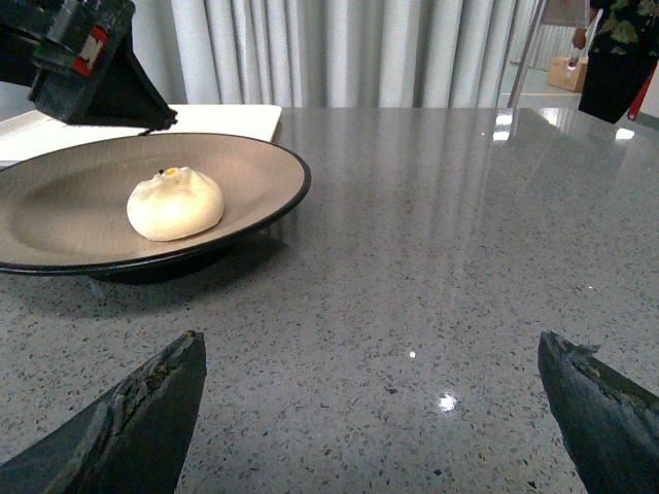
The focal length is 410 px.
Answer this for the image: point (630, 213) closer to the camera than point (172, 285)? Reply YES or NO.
NO.
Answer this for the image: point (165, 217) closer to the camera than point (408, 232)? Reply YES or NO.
YES.
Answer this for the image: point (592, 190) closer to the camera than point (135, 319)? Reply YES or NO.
NO.
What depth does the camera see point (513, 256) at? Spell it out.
Twenty-eight centimetres.
